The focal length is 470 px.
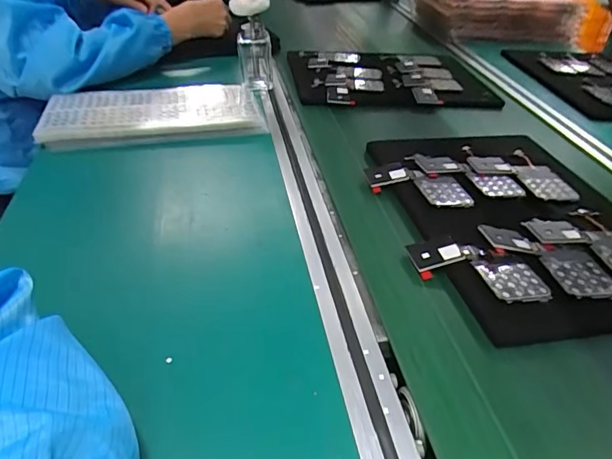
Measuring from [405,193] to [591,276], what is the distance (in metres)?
0.206

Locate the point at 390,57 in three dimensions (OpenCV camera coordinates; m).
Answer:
(0.164, -0.332, 0.913)

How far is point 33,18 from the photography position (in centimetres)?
71.0

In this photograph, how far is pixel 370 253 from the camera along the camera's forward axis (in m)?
0.516

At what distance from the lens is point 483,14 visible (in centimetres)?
103.1

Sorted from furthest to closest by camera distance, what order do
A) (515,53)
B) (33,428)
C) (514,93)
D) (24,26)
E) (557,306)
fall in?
(515,53) > (514,93) > (24,26) > (557,306) > (33,428)

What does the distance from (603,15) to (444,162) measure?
161.3cm

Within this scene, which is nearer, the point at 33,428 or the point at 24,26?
the point at 33,428

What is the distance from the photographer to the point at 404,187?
1.836ft

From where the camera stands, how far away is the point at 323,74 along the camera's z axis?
0.847 m

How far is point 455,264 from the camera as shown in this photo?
450 millimetres

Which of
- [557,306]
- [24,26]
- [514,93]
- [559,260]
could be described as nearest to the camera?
[557,306]

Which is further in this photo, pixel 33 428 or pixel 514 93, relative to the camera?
pixel 514 93

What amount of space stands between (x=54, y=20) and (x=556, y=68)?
94.3 cm

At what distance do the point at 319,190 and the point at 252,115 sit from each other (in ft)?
0.614

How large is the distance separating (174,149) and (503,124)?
1.742ft

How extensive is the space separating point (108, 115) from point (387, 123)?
1.437 ft

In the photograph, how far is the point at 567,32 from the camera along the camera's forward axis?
1.096 meters

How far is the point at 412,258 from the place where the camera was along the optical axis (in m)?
0.462

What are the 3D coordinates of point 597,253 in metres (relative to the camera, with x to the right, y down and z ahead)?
(0.289, 0.024, 0.468)

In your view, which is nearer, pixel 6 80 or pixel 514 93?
pixel 6 80

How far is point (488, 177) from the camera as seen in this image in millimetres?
579

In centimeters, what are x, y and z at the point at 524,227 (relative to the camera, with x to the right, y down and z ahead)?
(23.0, -0.2, 49.5)
